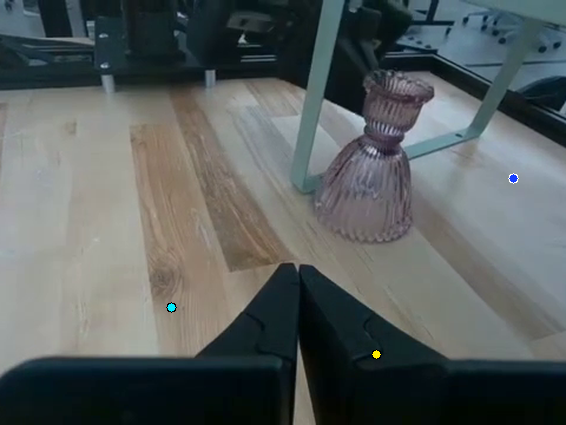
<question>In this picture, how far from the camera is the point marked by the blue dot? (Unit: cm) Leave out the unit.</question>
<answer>31.8</answer>
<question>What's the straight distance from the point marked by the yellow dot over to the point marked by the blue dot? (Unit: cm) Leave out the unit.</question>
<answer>31.4</answer>
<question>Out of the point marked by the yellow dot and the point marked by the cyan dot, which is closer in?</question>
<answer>point marked by the yellow dot</answer>
